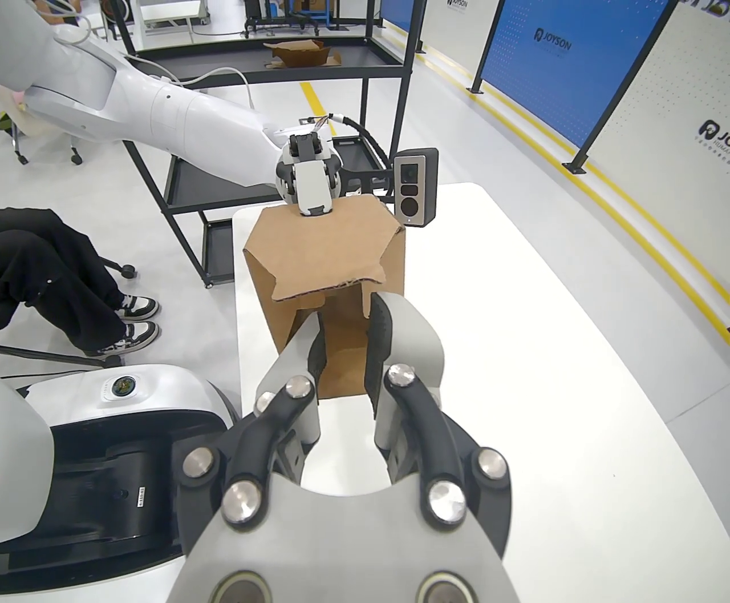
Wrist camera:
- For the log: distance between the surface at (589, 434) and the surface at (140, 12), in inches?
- About 98.3 in, straight-line.
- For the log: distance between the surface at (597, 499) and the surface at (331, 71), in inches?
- About 39.7 in, straight-line.
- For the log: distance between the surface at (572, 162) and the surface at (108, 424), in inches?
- About 103.9 in, straight-line.
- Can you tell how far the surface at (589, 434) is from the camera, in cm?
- 36.7 cm from the camera.
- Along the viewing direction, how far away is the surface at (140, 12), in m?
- Close to 1.321 m.
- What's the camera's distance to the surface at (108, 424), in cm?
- 53.3 cm.
